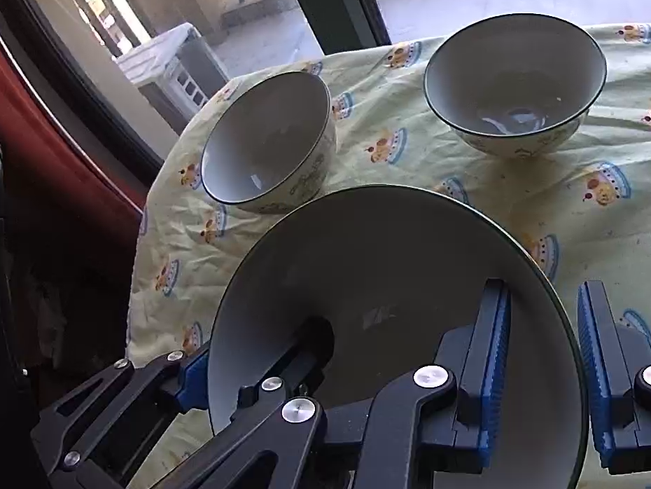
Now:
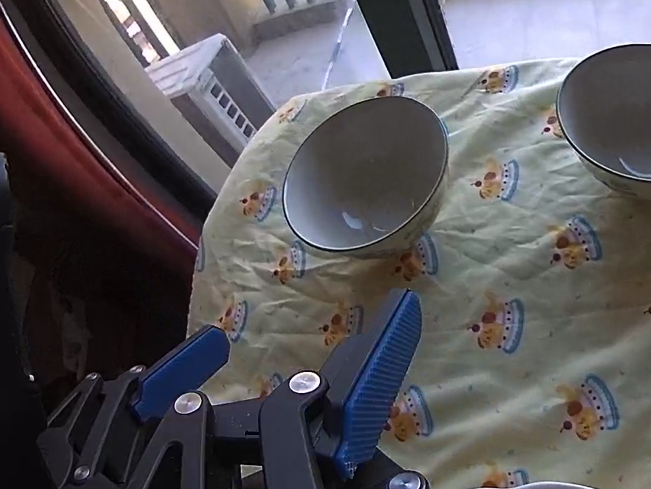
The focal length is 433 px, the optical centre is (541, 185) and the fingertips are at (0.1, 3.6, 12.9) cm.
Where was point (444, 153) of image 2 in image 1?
[327, 120]
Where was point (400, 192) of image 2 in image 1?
[299, 157]
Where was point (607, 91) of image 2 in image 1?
[483, 59]
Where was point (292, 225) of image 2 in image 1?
[205, 185]
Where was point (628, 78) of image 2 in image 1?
[505, 47]
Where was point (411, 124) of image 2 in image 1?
[310, 96]
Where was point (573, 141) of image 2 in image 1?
[436, 106]
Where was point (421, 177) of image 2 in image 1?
[315, 143]
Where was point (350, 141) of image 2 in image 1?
[265, 114]
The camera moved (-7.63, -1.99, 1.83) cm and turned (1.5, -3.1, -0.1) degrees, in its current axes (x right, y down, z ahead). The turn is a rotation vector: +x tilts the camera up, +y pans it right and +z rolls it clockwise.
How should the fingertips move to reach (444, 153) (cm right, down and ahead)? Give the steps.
Match in image 1: (327, 120)
Lens distortion: too large to triangulate
Depth by eye ≈ 26.8 cm
Right of the camera = (x - centre x) * depth / focal length = (444 - 541) * 26.8 / 433 = -6.0 cm
Down from the camera = (y - centre y) * depth / focal length = (153 - 185) * 26.8 / 433 = -2.0 cm
Offset = (right, down, depth) - fingertips = (-6.0, -2.0, 26.8) - (0.1, 3.6, 12.9) = (-6.1, -5.6, 13.9) cm
Would the fingertips close on that exact spot? no
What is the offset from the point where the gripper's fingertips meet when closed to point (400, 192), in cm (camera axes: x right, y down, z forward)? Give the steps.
Match in image 1: (299, 157)
Lens distortion: too large to triangulate
Depth by eye ≈ 30.9 cm
Right of the camera ≈ -10.5 cm
Down from the camera ≈ 0.5 cm
Offset = (right, down, depth) - fingertips = (-10.5, 0.5, 30.9) - (0.1, 3.6, 12.9) = (-10.6, -3.1, 18.0) cm
Would the fingertips close on that exact spot? no
